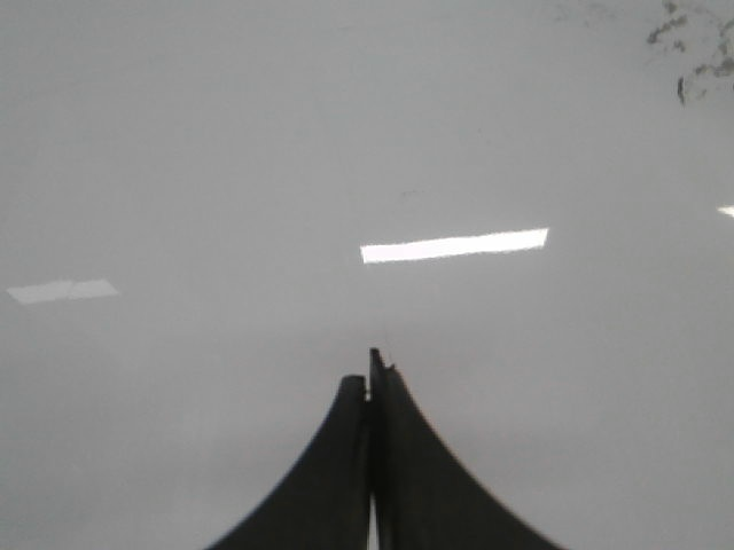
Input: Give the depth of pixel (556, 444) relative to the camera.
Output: about 0.309 m
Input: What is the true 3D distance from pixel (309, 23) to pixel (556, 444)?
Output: about 0.282 m
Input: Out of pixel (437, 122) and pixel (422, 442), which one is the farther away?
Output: pixel (437, 122)
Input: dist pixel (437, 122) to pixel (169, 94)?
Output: about 0.165 m
